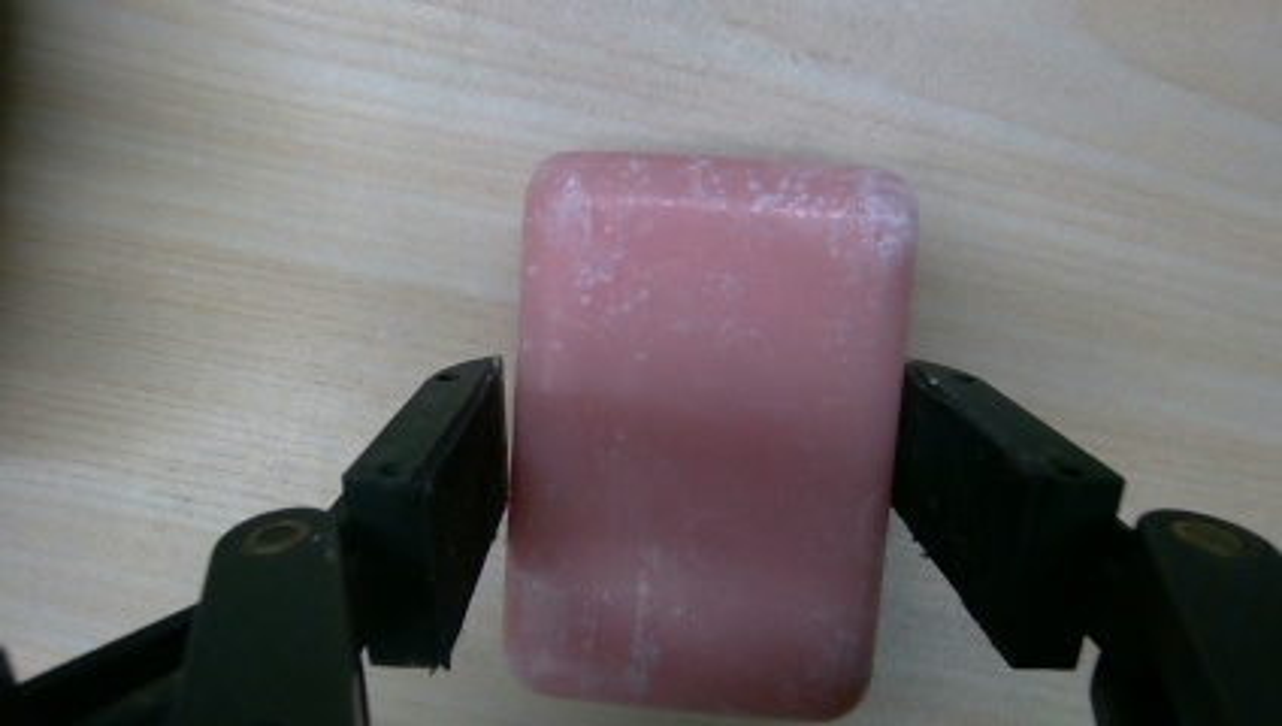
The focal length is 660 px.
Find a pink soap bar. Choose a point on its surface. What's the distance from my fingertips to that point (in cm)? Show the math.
Where the fingertips would meet: at (691, 413), depth ≈ 11.2 cm
Pink soap bar: at (718, 267), depth ≈ 7.3 cm
Forward = object depth − fingertip depth = 7.3 − 11.2 = -3.9 cm
Right of the fingertips ≈ 0.0 cm
Down from the fingertips ≈ -1.9 cm
Distance = √(forward² + right² + down²) = √((-3.9)² + 0.0² + (-1.9)²) = 4.3 cm
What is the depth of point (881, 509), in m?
0.08
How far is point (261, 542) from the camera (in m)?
0.06
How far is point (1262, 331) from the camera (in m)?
0.11
